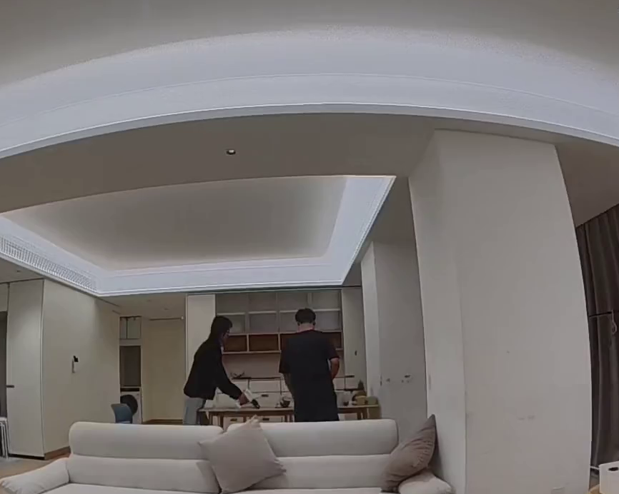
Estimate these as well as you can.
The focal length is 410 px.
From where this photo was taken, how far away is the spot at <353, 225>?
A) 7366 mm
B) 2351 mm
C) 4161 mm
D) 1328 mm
C
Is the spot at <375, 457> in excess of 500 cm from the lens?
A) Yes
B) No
B
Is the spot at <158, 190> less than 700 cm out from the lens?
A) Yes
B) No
A
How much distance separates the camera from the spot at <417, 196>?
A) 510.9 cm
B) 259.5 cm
B
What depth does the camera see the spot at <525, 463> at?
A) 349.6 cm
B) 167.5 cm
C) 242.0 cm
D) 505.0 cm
B
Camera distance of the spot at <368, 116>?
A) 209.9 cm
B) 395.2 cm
A
